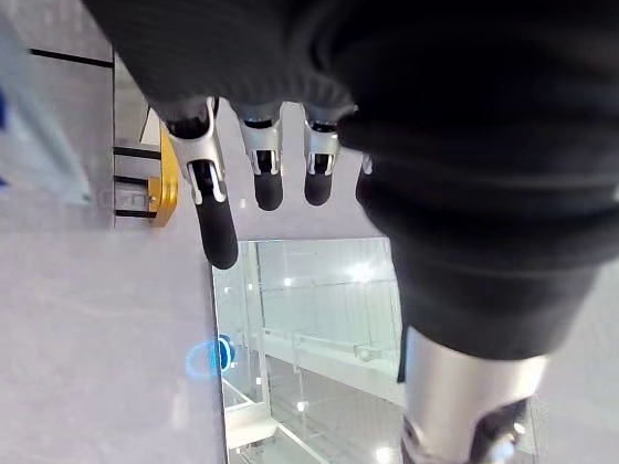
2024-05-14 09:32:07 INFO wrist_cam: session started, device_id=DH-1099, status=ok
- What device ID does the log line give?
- DH-1099
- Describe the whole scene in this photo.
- A robotic hand with black and silver fingers reaches over a pale grey surface. A shiny panel reflects a bright room with ceiling lights, and a yellow-gold object with black strips beside it is near the fingers. A blurry pale blue-white item shows at the left edge.
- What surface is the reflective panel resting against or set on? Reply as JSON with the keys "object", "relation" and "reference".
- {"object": "reflective panel", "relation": "on", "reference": "pale grey surface"}
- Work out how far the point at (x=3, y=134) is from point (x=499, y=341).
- That's roughly 40.4 cm.
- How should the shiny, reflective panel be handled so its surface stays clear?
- Gently, avoiding scratches and smudges.
